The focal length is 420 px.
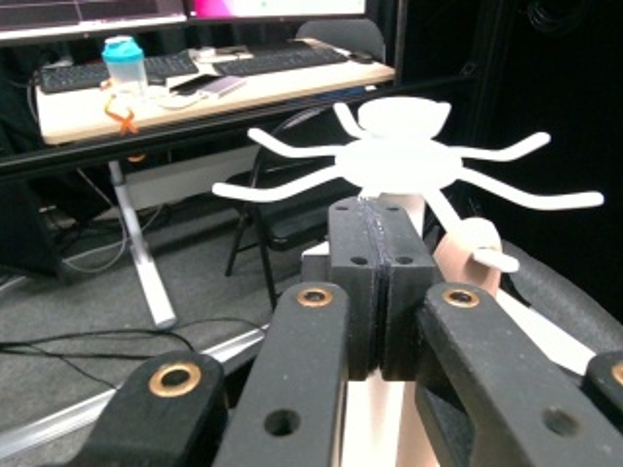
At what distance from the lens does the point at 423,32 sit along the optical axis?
1279 millimetres

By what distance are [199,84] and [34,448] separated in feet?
3.522

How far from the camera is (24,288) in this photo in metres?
1.643

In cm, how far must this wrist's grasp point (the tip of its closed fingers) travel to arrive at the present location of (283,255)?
167.5

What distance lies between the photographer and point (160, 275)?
1700 mm

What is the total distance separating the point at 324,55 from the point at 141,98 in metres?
0.670

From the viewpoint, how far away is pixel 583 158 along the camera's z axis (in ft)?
3.768

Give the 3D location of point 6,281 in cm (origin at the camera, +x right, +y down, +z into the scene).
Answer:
(-117.6, 18.4, 167.8)

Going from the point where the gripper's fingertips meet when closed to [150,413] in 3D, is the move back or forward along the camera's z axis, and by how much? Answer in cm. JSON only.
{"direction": "back", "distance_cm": 5.8}

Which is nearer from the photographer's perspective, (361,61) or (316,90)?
(316,90)

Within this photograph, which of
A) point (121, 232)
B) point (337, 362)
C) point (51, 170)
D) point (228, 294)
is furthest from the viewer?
point (121, 232)

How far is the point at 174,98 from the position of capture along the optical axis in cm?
112.9

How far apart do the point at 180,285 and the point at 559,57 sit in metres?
1.469

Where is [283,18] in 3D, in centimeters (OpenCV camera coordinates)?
(-9.8, -75.7, 148.3)

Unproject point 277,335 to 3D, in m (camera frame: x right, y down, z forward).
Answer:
(-0.005, 0.016, 0.066)

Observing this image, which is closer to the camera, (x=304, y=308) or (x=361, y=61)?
(x=304, y=308)

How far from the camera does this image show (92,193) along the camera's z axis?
6.090ft

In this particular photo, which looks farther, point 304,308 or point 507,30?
point 507,30

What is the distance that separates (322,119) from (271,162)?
0.164 m

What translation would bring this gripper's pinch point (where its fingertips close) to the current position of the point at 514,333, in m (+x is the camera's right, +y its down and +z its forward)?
(0.016, 0.009, -0.047)

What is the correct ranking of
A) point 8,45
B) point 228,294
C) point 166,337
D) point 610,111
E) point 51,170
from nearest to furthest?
1. point 51,170
2. point 610,111
3. point 8,45
4. point 166,337
5. point 228,294

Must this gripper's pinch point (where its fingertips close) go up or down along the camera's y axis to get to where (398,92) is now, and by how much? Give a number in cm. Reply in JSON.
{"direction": "up", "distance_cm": 41.0}

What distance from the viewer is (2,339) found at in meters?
1.444

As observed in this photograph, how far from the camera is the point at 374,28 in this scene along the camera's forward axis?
1.501 m

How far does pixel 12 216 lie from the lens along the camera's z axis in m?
1.389

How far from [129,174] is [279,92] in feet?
2.336

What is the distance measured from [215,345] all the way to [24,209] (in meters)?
0.727
